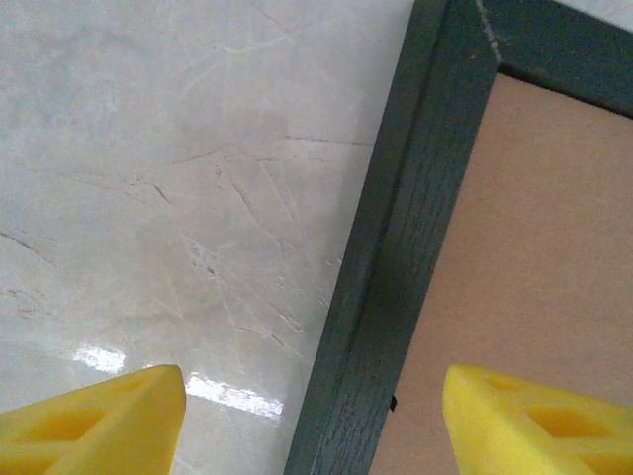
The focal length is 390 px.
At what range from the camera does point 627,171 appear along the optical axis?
0.140 m

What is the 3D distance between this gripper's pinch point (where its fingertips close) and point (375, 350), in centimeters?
3.0

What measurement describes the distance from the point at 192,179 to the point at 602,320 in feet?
0.538

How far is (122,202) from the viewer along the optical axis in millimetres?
113

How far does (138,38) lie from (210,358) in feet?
0.321

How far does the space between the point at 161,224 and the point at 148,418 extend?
0.191 ft

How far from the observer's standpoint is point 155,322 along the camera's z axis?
0.400 feet

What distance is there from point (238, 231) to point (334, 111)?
0.154 feet

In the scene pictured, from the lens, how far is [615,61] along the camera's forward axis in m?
0.117

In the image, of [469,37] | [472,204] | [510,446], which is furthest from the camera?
[472,204]

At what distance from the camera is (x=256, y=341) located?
12.9cm

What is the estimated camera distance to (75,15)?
0.101m

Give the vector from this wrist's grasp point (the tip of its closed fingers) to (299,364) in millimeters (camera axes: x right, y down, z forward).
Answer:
(-5, 8, 41)

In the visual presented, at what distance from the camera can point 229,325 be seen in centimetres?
12.7

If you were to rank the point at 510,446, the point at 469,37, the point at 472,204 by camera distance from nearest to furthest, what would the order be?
1. the point at 510,446
2. the point at 469,37
3. the point at 472,204

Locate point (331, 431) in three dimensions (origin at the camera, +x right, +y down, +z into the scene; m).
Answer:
(0.006, 0.059, 0.119)

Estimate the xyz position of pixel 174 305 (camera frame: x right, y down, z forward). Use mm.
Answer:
(-43, 21, 122)

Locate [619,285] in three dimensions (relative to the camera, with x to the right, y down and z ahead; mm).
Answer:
(121, 18, 151)

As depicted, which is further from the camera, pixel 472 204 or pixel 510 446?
pixel 472 204

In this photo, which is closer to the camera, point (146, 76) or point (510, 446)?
point (510, 446)

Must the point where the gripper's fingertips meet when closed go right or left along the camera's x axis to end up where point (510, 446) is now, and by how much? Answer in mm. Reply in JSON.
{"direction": "right", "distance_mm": 32}

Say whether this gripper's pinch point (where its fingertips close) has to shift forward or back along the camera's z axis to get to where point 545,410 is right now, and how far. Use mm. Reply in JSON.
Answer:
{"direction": "back", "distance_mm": 23}

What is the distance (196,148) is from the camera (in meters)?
0.113

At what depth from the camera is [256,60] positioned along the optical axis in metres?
0.111

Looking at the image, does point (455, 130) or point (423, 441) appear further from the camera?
point (423, 441)

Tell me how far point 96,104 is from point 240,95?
0.040 metres

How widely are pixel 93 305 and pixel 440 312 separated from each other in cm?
11.5
